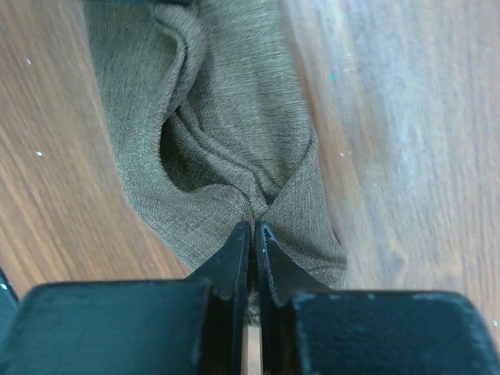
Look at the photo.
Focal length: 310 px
Robot, how far forward along the gripper's axis is the cloth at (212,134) from your fingertips in inches? Just the number.
0.9
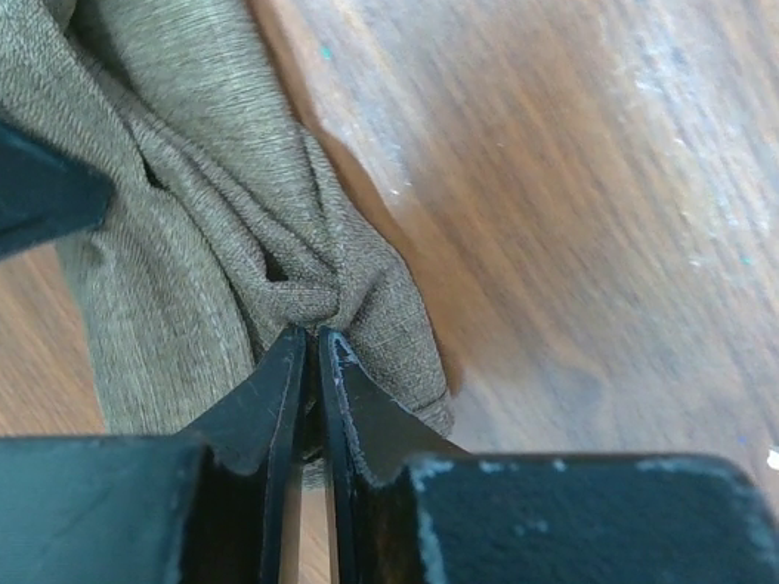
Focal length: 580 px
Robot, how far forward along the gripper's axis is the cloth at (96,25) from your fingertips in inches? Just the number.
2.3
